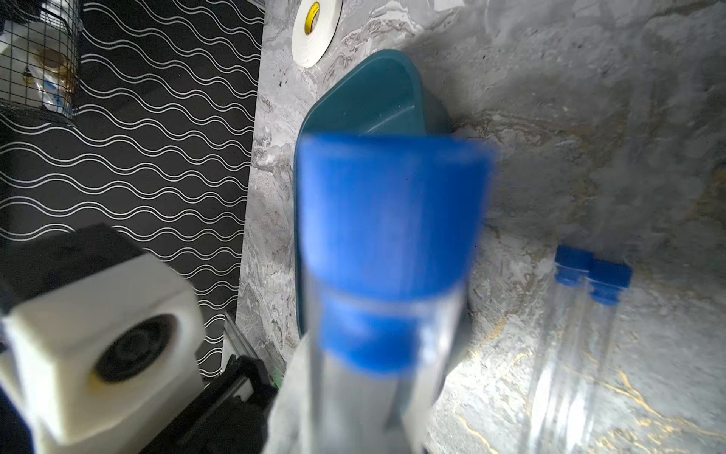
What is the projected distance from the fingertips to the blue cap near (611, 275) along the approach direction?
=> approximately 1.8 inches
Left of the end effector or right of it, where's the blue cap near (611, 275)?
=> right
